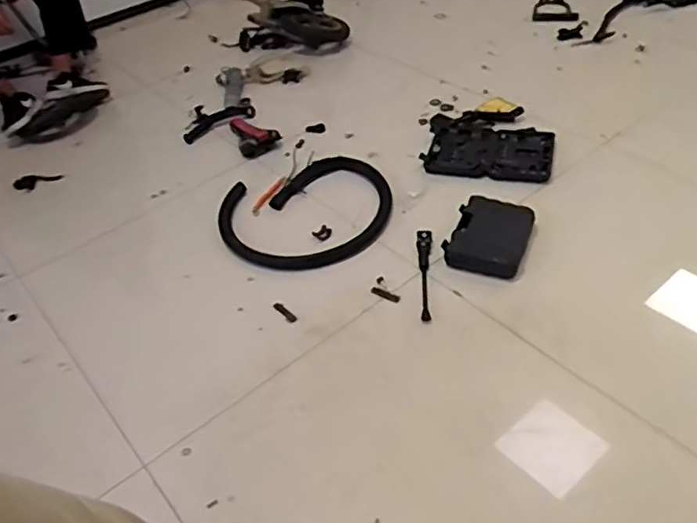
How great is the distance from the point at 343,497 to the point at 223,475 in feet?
0.777

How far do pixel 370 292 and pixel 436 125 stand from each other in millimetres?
808

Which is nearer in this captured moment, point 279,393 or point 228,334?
point 279,393

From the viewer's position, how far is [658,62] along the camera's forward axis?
234.9 cm

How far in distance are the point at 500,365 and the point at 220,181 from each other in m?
1.030

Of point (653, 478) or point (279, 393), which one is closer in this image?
point (653, 478)

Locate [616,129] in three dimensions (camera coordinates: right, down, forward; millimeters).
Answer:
(877, -430, 2043)

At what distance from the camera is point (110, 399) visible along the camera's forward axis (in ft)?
4.439

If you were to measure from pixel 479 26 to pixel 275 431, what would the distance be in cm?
208.4

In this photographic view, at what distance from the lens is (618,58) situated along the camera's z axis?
7.898 ft

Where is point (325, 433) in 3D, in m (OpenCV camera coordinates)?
(-0.047, 0.349, 1.269)

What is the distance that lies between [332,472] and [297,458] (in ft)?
0.251

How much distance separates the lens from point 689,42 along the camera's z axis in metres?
2.406

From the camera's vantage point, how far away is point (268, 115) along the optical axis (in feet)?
7.330

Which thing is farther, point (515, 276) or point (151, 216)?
point (151, 216)

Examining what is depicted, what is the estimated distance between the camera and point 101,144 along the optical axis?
6.784 ft

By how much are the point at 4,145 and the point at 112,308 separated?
2.736ft

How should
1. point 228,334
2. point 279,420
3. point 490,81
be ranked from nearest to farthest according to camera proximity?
point 279,420 → point 228,334 → point 490,81

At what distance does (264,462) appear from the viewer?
1218 millimetres

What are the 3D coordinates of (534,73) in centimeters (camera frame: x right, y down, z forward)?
(69.8, -70.7, 234.9)

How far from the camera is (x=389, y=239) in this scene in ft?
5.537

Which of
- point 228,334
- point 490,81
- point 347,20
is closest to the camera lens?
point 228,334

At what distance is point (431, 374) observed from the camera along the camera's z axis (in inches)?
53.48
